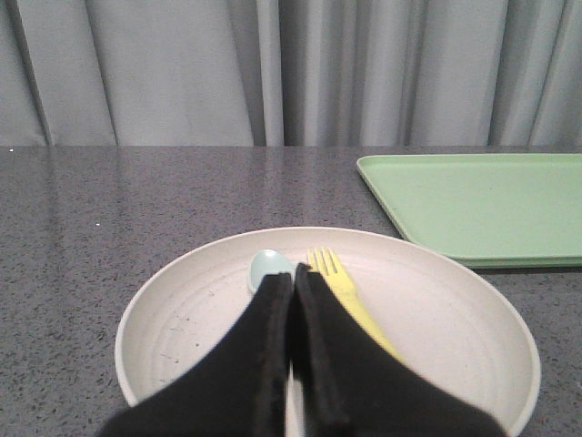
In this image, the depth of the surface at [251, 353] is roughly 3.0 inches.
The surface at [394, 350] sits 9.0 inches from the camera.
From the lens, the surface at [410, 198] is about 17.8 inches away.
